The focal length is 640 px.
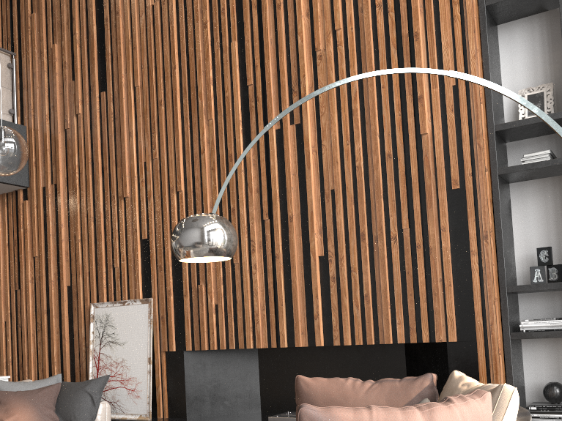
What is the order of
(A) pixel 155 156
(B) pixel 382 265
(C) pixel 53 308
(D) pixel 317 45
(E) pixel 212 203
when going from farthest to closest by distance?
1. (C) pixel 53 308
2. (A) pixel 155 156
3. (E) pixel 212 203
4. (D) pixel 317 45
5. (B) pixel 382 265

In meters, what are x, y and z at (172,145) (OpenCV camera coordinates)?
(-0.89, -0.53, 5.35)

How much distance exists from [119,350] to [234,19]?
9.32ft

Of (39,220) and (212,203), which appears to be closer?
(212,203)

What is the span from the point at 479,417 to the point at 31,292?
196 inches

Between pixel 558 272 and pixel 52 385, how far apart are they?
3870 millimetres

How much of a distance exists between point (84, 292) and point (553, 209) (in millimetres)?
3888

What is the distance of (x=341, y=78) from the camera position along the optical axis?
461 centimetres

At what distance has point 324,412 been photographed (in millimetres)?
2062

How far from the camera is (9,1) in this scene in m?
6.70

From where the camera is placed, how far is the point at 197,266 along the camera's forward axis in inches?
200

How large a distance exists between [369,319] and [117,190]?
2.62 m

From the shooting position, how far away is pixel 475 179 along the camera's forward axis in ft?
13.3

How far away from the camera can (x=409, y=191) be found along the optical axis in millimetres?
4264

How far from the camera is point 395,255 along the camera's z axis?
4240 millimetres

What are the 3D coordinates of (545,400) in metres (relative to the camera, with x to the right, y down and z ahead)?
(1.72, 1.23, 4.10)

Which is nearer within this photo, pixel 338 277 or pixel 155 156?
pixel 338 277

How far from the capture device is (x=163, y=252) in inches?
208

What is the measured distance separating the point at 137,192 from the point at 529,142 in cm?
310

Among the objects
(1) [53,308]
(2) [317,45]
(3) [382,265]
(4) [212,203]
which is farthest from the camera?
(1) [53,308]

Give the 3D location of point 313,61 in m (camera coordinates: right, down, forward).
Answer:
(0.23, -1.05, 4.77)

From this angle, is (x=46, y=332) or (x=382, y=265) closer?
(x=382, y=265)

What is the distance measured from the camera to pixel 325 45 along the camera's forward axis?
472 cm
